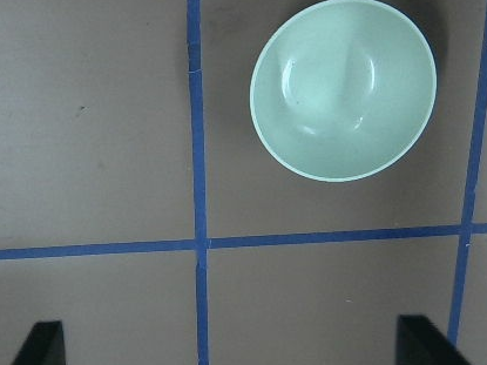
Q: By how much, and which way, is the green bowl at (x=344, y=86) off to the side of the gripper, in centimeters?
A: 11 centimeters right
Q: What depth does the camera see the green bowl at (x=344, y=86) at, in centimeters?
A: 44 centimeters
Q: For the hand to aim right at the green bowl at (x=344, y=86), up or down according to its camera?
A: up
